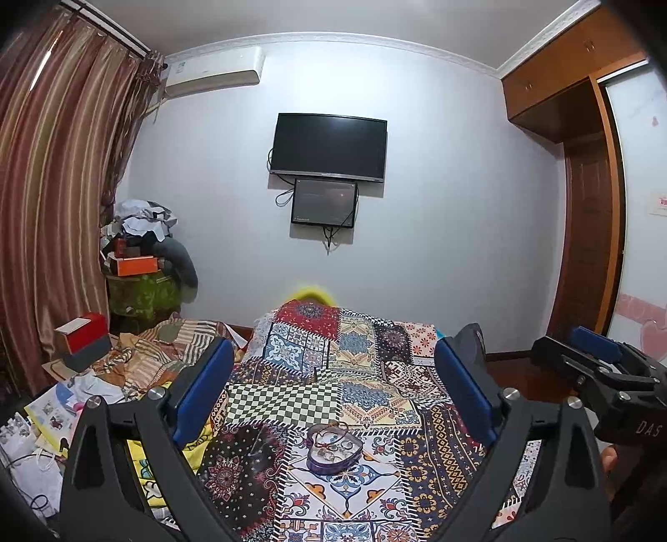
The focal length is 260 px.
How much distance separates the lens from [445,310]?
173.2 centimetres

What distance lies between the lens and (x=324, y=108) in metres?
1.511

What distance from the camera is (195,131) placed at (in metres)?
1.534

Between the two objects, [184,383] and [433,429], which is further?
[433,429]

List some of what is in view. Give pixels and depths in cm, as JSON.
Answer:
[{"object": "small purple heart-shaped jewelry box", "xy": [332, 450], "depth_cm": 35.7}, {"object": "striped quilt", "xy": [166, 355], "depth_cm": 83.6}, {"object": "TV", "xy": [329, 148], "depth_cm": 149.6}, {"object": "patterned patchwork blanket", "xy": [375, 392], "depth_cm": 55.0}]

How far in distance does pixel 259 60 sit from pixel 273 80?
21.3 cm

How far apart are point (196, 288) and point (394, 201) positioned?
155.1cm

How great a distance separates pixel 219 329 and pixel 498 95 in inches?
102.91

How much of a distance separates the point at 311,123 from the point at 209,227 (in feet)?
3.276

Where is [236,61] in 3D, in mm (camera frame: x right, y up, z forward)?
(-720, 1526, 1313)

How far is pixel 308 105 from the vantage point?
1508 millimetres

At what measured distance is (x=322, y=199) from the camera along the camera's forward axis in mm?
1547

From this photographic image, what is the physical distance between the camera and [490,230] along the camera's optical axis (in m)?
1.624

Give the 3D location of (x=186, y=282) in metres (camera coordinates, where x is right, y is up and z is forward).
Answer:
(-1.080, -0.102, 1.641)

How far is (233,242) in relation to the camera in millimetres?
1666

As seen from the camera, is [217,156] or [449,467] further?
[217,156]

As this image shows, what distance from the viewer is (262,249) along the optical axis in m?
1.674

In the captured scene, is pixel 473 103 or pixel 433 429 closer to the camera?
pixel 433 429
